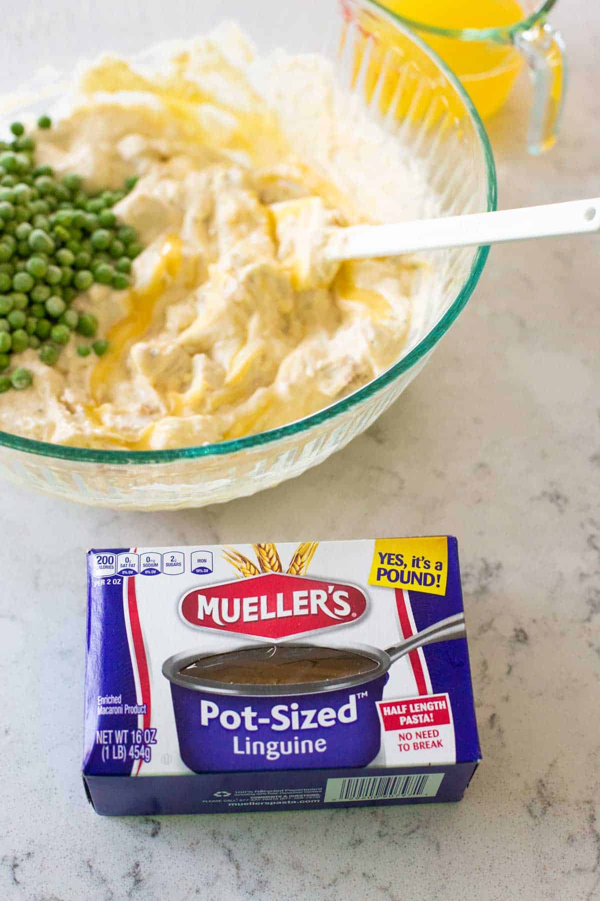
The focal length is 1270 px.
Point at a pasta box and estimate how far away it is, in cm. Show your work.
Location: (277, 677)
Edge pixels: (85, 685), (469, 668)
Apparent size = √((469 − 85)² + (685 − 668)²) = 384 px
Physical size ≈ 14.2 cm
Distance from the camera = focal length × physical size ÷ apparent size = 1270 × 14.2 ÷ 384 = 47.0 cm
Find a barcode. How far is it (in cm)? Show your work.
Location: (383, 788)
Edge pixels: (325, 791), (441, 783)
Apparent size = √((441 − 325)² + (791 − 783)²) = 116 px
Physical size ≈ 4.3 cm
Distance from the camera = focal length × physical size ÷ apparent size = 1270 × 4.3 ÷ 116 = 47.1 cm
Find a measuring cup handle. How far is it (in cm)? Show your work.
Location: (544, 82)
Edge pixels: (542, 22), (545, 149)
Apparent size = √((545 − 542)² + (149 − 22)²) = 127 px
Physical size ≈ 6.0 cm
Distance from the camera = focal length × physical size ÷ apparent size = 1270 × 6.0 ÷ 127 = 60.0 cm
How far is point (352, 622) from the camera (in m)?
0.481
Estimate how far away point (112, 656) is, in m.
0.471
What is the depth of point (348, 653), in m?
0.475
